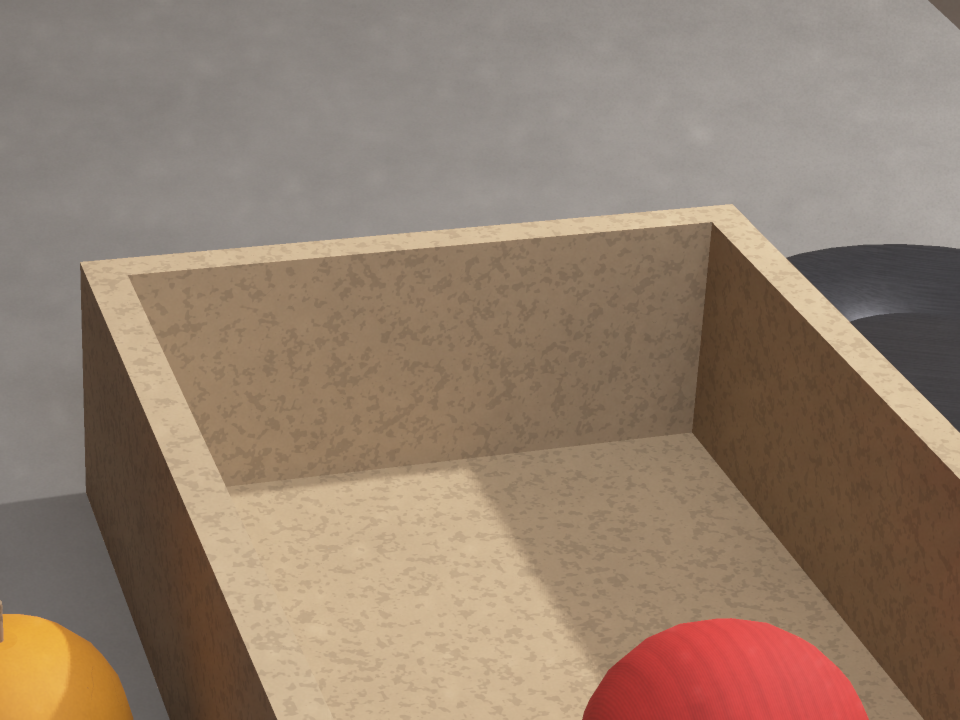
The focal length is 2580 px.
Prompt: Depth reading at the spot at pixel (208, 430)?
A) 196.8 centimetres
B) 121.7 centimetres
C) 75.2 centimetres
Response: C) 75.2 centimetres

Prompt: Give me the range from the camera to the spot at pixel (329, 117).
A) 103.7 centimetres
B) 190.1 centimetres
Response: A) 103.7 centimetres

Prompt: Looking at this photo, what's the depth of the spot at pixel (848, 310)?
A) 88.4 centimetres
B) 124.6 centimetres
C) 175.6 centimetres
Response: A) 88.4 centimetres

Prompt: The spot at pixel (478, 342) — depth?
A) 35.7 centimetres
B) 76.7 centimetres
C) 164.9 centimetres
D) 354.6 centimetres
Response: B) 76.7 centimetres

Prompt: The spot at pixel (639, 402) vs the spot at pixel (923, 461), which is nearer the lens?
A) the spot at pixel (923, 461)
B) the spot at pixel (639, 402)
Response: A) the spot at pixel (923, 461)

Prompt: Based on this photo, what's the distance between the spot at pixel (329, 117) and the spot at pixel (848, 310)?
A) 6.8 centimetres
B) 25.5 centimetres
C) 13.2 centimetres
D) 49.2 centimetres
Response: B) 25.5 centimetres

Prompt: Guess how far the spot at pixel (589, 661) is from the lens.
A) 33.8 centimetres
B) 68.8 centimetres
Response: B) 68.8 centimetres

